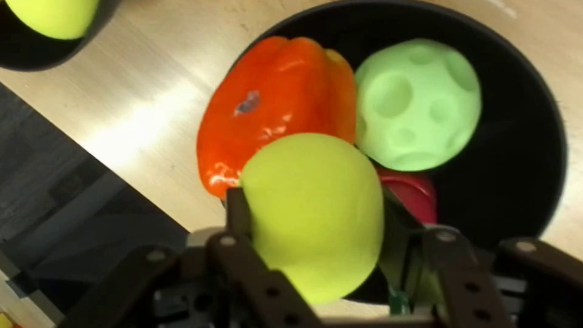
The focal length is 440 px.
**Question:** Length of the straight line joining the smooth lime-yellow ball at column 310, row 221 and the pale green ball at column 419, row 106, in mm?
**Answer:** about 86 mm

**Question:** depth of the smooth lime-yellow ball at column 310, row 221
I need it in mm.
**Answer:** about 141 mm

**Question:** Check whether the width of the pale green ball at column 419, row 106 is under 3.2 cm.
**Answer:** no

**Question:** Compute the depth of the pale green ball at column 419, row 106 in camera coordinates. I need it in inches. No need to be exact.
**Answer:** about 7 in

